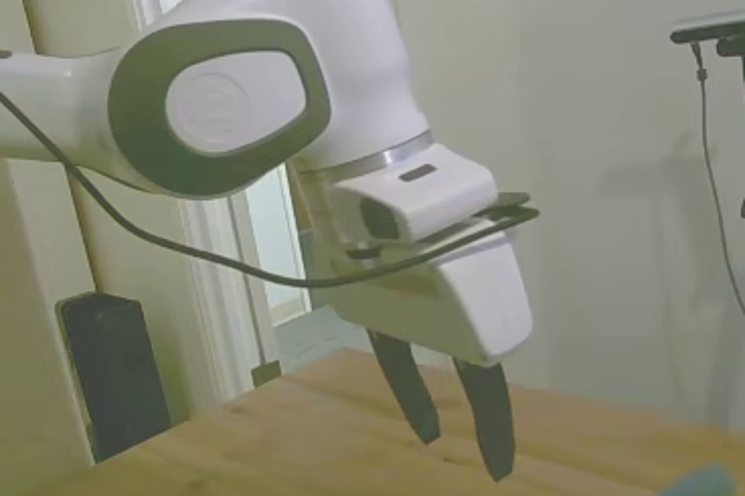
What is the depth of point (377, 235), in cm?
45.0
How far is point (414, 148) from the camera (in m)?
0.465
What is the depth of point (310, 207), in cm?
48.1
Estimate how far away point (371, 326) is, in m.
0.568
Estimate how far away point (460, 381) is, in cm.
49.2
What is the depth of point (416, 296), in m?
0.477
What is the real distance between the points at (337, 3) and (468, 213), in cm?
13.4
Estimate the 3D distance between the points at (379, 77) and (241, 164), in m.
0.096
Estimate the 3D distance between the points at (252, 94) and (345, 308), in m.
0.211
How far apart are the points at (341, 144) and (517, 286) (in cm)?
12.7
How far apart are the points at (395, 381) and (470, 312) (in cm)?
16.5
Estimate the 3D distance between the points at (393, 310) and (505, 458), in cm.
12.0
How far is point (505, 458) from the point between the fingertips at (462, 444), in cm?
4.7
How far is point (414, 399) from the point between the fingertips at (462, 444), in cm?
5.0
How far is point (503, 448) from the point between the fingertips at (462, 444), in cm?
5.0
